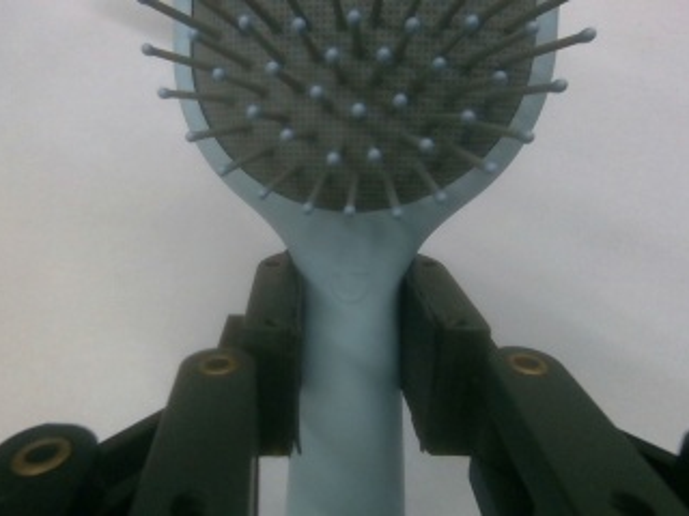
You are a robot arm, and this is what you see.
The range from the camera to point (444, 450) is 8 cm.
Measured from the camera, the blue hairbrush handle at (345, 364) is 9 cm away.
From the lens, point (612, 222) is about 20 cm away.
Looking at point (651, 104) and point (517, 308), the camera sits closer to point (517, 308).
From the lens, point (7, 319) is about 18 cm away.
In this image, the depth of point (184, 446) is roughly 5 cm.
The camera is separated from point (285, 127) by 8 cm.
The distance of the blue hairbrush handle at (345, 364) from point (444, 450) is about 2 cm.
